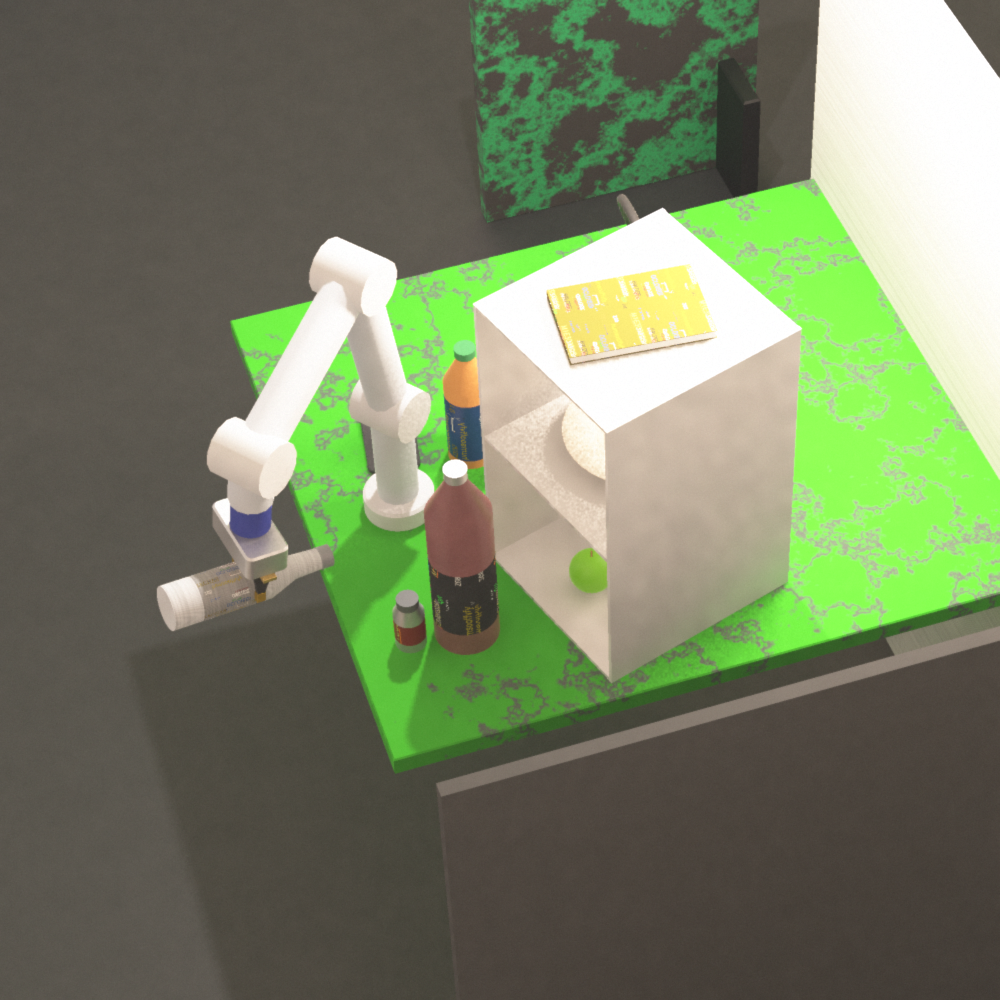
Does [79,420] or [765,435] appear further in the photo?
[79,420]

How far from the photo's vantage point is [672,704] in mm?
4486

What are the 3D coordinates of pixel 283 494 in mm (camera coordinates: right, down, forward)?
(-375, -10, 4838)

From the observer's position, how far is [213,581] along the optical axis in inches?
140.17

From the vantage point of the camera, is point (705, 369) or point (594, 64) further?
point (594, 64)

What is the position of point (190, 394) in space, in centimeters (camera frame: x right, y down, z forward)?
(-55.6, -18.9, 501.6)

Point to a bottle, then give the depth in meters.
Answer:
(409, 622), 3.658 meters

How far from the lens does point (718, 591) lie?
3.673 meters

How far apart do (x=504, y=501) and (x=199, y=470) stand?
1.253 m

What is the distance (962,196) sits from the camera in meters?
3.740

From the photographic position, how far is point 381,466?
12.441 feet

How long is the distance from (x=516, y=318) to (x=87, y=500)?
5.223ft

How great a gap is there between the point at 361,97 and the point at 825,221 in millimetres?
1574

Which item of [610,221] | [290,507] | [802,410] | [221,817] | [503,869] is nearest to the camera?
[503,869]

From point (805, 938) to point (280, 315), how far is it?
1238mm

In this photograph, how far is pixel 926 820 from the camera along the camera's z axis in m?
3.501

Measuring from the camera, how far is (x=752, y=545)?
11.987 feet

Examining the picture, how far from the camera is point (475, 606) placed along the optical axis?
363.0 centimetres
